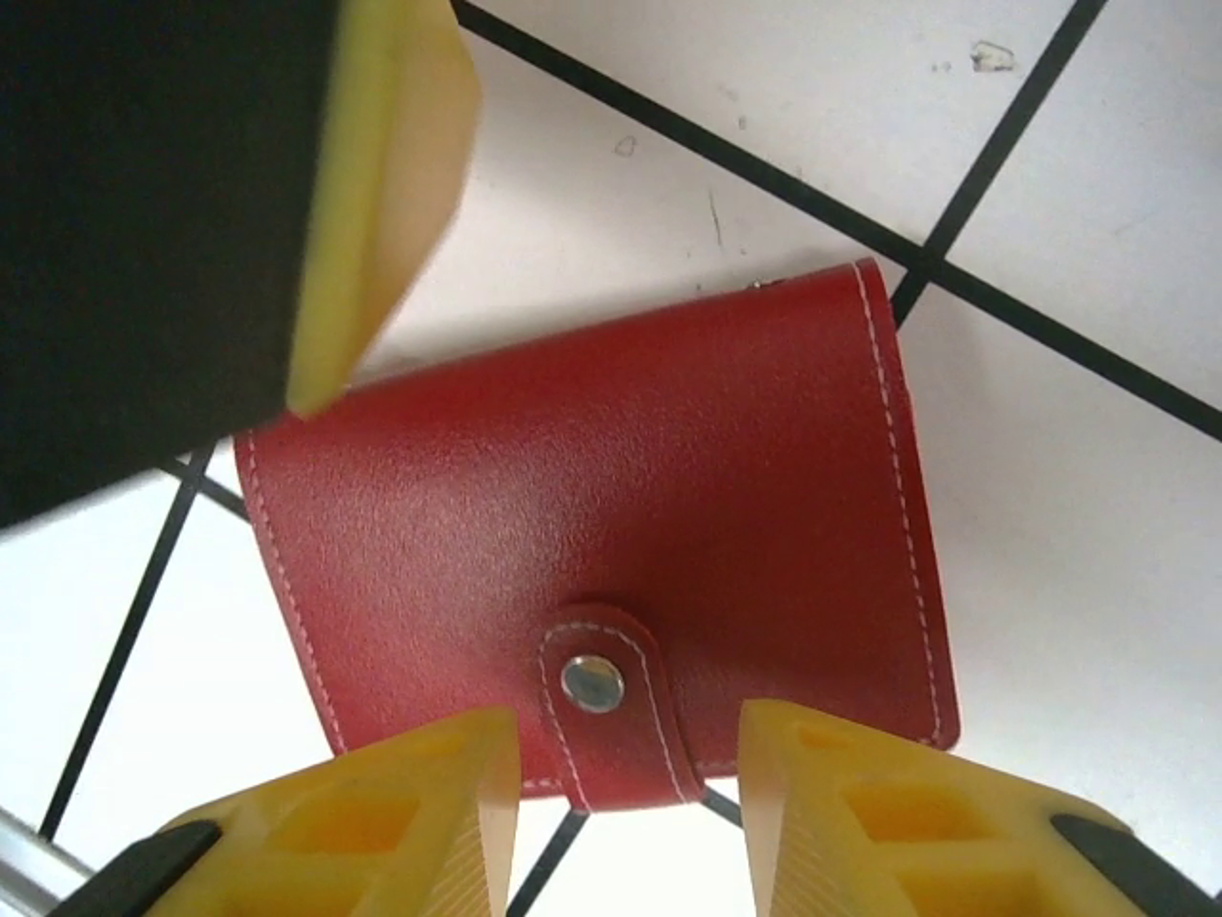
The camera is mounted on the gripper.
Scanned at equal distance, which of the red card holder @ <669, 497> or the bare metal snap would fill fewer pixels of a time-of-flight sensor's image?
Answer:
the bare metal snap
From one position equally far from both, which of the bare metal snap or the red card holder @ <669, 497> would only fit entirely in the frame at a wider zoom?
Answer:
the red card holder
